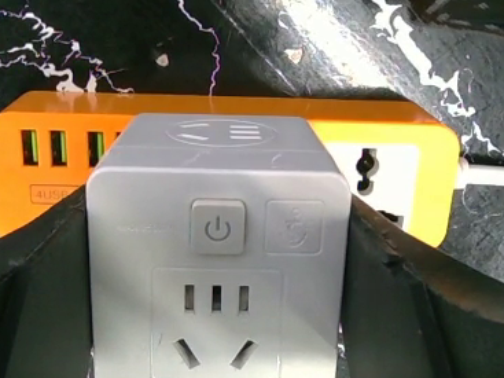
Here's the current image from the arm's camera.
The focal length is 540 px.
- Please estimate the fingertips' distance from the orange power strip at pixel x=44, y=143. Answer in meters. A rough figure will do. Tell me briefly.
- Around 0.07 metres to the orange power strip at pixel x=44, y=143.
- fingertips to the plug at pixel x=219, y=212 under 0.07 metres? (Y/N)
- Y
